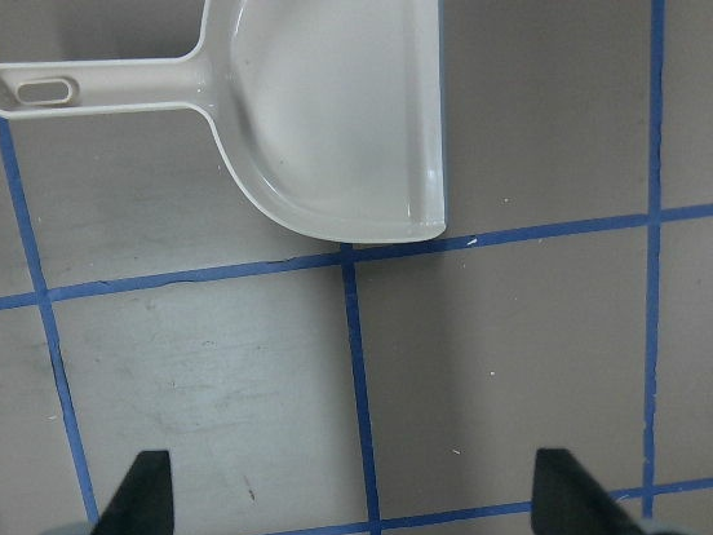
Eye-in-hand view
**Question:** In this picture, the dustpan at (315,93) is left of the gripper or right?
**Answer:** Left, I think.

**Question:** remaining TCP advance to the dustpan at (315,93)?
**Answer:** 310mm from the fingertips.

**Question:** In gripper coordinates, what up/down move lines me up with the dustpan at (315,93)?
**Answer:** Move the gripper 133mm up.

